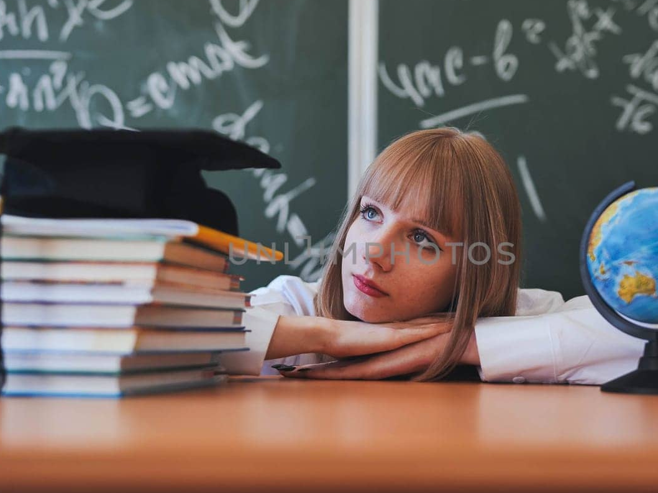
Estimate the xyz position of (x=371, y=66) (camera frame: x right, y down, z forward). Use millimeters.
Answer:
(148, -618, 2583)

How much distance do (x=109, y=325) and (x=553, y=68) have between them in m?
2.16

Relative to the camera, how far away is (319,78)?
2.59 meters

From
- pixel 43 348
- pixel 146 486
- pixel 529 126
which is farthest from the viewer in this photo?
pixel 529 126

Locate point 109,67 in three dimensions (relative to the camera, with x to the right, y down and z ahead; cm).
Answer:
(-74, -61, 261)

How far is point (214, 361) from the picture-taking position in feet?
3.37

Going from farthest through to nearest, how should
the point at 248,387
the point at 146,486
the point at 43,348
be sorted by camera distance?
the point at 248,387 > the point at 43,348 > the point at 146,486

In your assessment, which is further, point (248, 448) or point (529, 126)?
point (529, 126)

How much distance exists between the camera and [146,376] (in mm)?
795

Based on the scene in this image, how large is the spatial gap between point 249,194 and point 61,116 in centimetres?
69

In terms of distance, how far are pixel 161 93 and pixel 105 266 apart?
1951mm

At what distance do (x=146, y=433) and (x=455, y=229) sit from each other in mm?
1080

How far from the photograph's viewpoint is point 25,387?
29.8 inches

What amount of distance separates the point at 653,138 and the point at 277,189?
4.25 ft

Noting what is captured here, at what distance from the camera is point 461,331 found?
4.26 feet

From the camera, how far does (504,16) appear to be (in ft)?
8.45

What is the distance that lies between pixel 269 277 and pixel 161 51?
85cm

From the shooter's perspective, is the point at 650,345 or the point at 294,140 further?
the point at 294,140

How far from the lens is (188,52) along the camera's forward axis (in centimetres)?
261

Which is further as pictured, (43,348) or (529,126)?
(529,126)

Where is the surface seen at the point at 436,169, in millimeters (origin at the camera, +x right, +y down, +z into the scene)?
(218, -157, 1521)

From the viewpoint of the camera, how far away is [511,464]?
1.33 ft

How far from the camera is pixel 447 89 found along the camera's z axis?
2574mm
